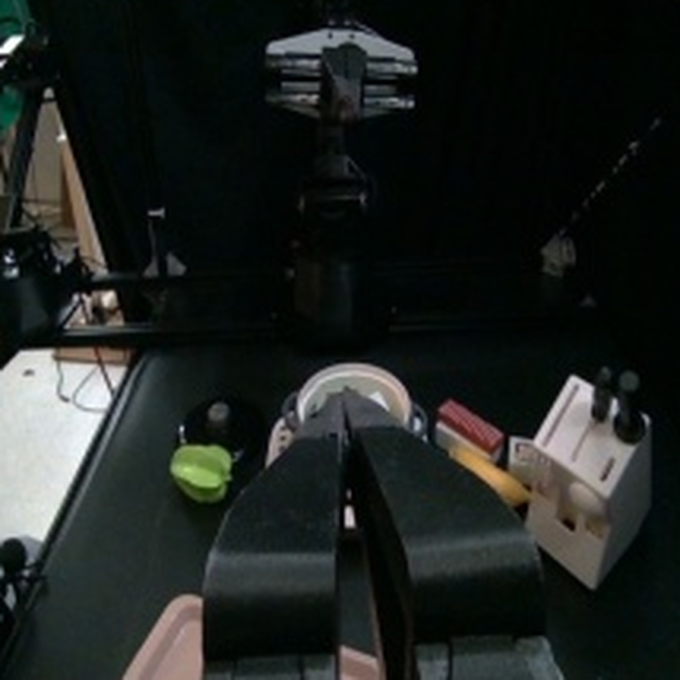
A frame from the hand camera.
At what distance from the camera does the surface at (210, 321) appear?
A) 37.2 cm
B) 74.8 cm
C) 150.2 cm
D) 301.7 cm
B)
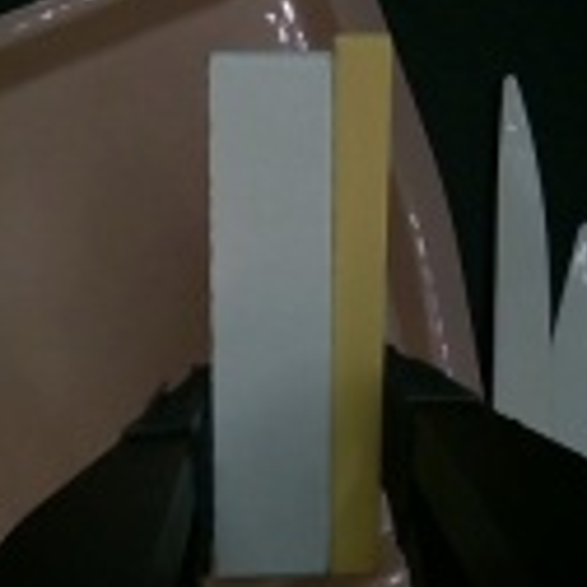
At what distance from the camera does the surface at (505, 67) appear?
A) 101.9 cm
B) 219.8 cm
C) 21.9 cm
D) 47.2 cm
C)
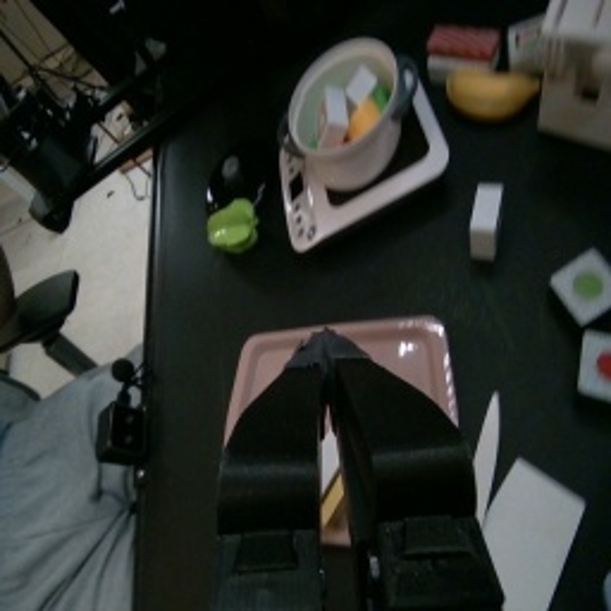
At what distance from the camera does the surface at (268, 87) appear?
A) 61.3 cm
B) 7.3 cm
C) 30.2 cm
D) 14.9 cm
A)
